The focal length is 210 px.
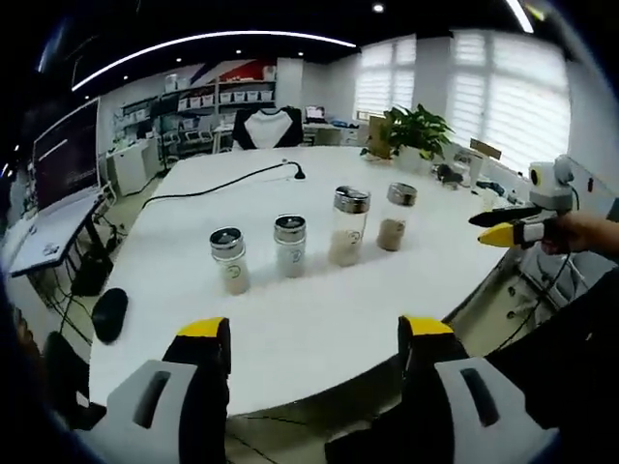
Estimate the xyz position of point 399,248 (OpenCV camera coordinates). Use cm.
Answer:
(17.1, 3.8, 39.4)

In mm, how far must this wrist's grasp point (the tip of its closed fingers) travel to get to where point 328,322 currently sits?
143

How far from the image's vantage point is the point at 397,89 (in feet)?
8.502

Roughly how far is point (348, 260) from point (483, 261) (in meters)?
0.352

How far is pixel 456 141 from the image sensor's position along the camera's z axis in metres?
1.965

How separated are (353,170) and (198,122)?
472.9 centimetres

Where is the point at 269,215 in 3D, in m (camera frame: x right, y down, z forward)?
(-0.111, -0.037, 0.469)

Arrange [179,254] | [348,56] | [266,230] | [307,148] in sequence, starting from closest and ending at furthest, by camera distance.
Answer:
[179,254] → [266,230] → [307,148] → [348,56]

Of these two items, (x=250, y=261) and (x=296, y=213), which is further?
(x=296, y=213)

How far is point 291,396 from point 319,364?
5.1cm

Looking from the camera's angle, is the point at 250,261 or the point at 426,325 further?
the point at 250,261

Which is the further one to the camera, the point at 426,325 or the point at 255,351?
the point at 255,351

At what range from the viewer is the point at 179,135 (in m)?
3.389

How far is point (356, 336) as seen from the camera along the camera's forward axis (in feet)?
0.755

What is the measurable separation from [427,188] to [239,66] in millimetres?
5314

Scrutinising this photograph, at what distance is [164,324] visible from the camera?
0.662 ft

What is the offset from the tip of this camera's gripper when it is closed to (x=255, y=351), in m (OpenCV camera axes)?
(-0.069, 0.092, 0.078)

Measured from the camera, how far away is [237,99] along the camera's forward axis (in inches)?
150.22

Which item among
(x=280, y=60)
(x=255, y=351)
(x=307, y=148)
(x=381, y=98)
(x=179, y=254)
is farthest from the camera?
(x=280, y=60)

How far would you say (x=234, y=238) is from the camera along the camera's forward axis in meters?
0.238

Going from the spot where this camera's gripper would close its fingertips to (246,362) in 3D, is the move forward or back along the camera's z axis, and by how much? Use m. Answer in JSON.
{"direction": "forward", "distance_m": 0.063}

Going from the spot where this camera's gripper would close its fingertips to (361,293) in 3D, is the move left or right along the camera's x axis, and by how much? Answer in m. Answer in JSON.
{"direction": "right", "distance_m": 0.070}

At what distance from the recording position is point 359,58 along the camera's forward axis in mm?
3132

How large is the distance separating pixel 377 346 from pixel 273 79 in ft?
17.794

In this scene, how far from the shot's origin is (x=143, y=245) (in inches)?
12.89

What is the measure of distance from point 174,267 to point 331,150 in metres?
1.112

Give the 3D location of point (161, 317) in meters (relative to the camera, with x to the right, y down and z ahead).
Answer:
(-0.222, 0.124, 0.208)
